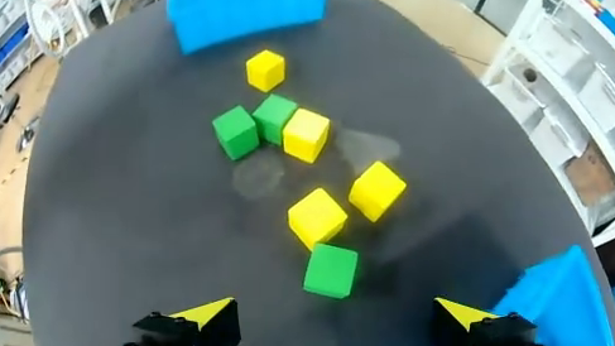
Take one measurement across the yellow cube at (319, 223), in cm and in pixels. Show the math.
Real size ≈ 3.2 cm
Edge pixels: (302, 200), (330, 237)
Size in pixels = √((330 - 302)² + (237 - 200)²) = 46 px
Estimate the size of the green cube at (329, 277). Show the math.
Real size ≈ 3.3 cm
Edge pixels: (325, 296), (336, 247)
Size in pixels = √((336 - 325)² + (296 - 247)²) = 50 px
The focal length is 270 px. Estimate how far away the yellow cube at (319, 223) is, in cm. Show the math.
Depth = focal length × real size / size in pixels = 270 × 3.2 / 46 = 18.8 cm
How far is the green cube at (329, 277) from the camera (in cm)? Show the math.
Depth = focal length × real size / size in pixels = 270 × 3.3 / 50 = 17.8 cm
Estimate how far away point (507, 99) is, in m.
1.185
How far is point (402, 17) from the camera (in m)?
0.377
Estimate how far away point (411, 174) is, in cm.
24.1
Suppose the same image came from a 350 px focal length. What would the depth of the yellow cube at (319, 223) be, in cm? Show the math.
Depth = focal length × real size / size in pixels = 350 × 3.2 / 46 = 24.3 cm
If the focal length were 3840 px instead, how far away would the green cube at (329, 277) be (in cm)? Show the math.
Depth = focal length × real size / size in pixels = 3840 × 3.3 / 50 = 253.4 cm
